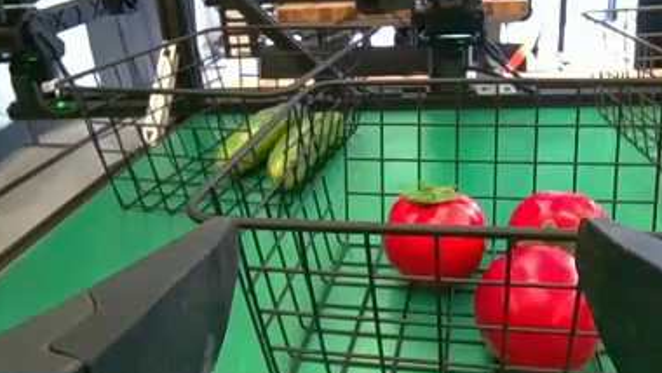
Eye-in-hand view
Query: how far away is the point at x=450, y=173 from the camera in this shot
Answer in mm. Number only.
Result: 566
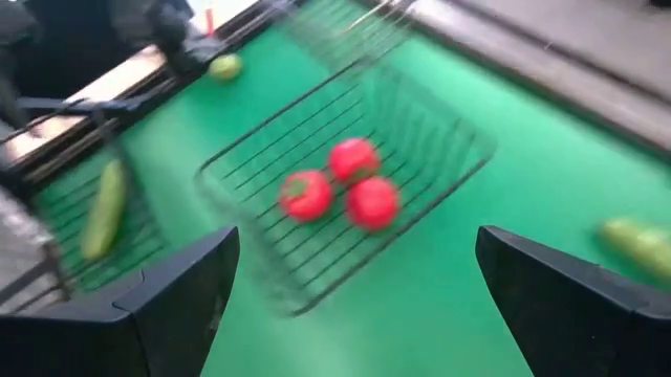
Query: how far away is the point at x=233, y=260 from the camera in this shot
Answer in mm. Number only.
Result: 101
